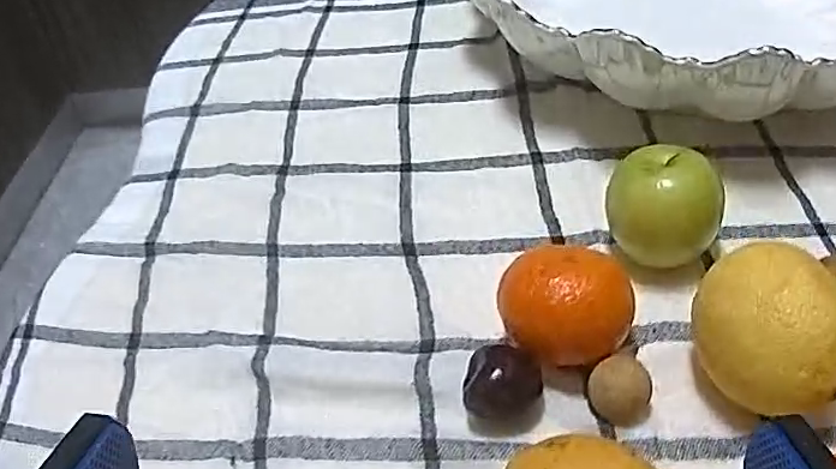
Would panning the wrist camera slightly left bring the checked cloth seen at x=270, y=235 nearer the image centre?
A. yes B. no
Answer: A. yes
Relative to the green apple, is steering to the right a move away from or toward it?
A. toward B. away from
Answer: A. toward
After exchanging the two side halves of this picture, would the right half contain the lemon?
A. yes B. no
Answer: B. no
